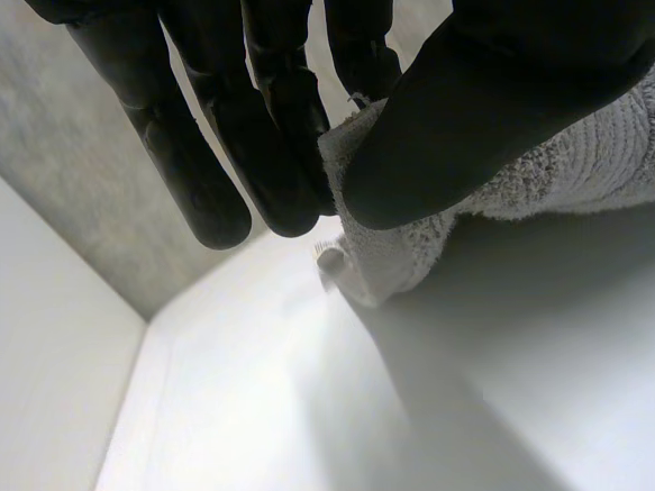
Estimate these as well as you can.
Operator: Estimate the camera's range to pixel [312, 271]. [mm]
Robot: approximately 532 millimetres
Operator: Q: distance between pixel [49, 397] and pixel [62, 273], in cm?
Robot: approximately 20.5 centimetres
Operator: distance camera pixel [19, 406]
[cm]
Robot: approximately 39.7 centimetres
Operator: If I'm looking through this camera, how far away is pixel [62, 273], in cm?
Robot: approximately 58.7 centimetres
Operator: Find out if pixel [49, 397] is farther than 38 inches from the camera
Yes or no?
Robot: no
